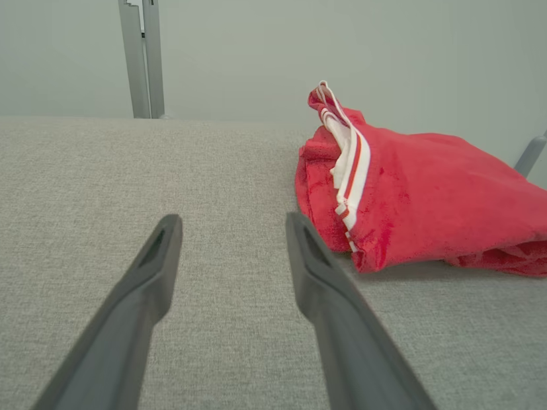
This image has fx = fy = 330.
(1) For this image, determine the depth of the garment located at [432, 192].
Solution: 250mm
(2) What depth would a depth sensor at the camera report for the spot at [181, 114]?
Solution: 698mm
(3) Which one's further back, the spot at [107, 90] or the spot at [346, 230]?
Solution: The spot at [107, 90]
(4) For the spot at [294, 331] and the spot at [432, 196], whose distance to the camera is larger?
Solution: The spot at [432, 196]
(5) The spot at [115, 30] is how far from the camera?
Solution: 562mm
